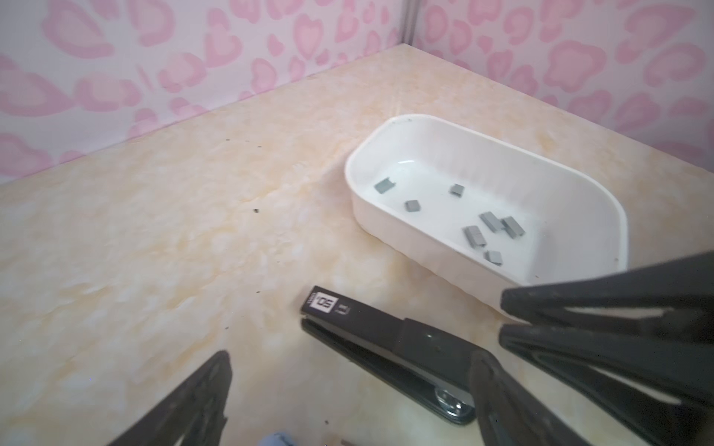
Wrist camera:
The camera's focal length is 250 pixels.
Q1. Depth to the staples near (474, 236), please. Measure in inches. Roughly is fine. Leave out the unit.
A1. 11

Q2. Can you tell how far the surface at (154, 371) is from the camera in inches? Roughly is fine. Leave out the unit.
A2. 8

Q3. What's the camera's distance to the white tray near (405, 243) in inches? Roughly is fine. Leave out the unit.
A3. 10

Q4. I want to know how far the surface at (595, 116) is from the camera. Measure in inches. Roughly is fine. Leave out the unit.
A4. 19

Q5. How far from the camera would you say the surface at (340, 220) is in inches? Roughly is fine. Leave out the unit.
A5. 12

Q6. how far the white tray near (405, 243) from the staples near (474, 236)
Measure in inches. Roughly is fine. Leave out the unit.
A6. 3

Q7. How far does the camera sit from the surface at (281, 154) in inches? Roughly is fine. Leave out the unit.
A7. 15

